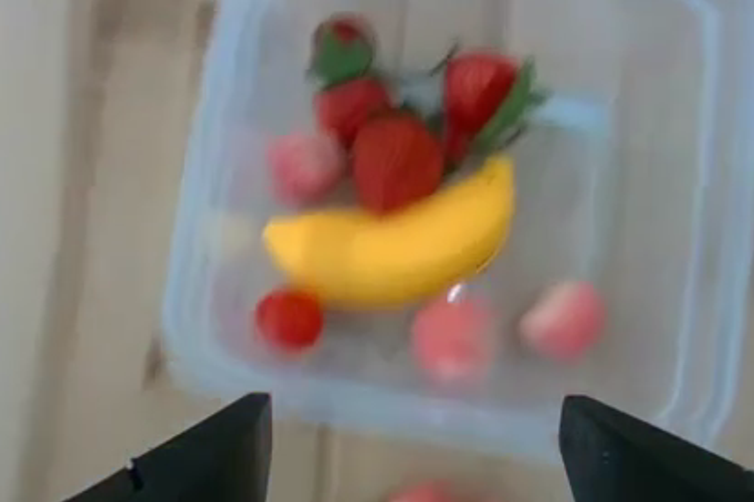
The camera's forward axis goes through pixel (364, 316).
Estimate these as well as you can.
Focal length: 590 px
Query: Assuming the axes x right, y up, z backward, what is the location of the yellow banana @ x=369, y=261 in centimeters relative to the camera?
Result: 0.2, 1.9, -19.9
